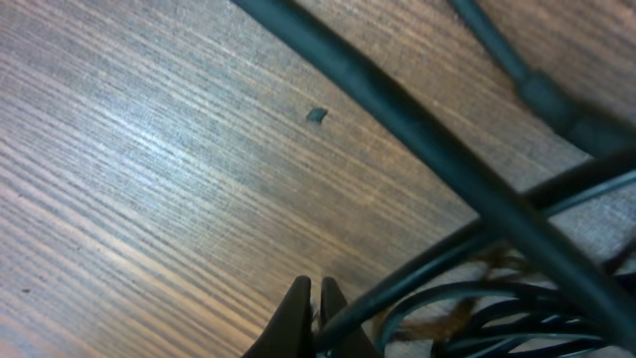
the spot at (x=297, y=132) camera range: 3.6 inches
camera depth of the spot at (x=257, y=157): 3.8 inches
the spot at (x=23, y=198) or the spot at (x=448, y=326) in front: the spot at (x=448, y=326)
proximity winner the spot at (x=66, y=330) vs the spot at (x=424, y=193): the spot at (x=424, y=193)
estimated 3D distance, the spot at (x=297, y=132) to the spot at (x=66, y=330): 6.2 inches
